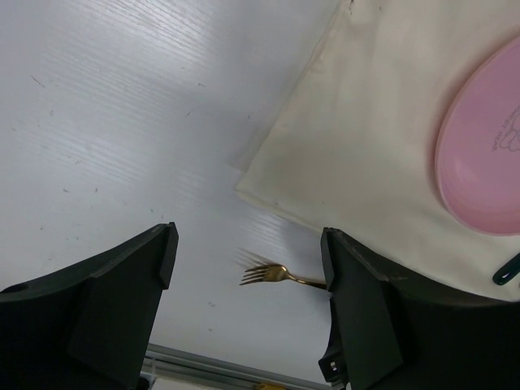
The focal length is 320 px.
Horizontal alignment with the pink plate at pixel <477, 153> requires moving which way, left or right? right
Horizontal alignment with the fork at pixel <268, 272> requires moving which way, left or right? right
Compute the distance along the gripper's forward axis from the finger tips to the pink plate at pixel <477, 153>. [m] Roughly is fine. 0.14
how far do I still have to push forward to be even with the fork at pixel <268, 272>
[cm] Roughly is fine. 8
